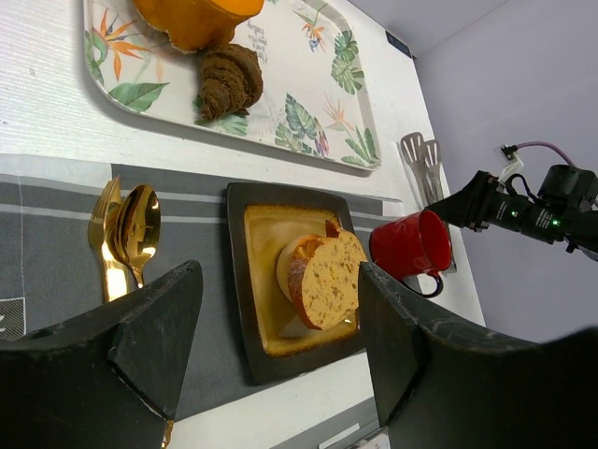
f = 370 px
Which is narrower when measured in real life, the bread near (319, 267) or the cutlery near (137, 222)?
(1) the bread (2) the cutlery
2

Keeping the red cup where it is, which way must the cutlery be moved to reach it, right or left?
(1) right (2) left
1

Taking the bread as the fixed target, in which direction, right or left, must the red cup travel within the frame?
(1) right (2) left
2

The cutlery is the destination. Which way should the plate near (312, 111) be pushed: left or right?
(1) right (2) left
2

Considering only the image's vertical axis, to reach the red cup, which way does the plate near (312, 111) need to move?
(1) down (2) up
1

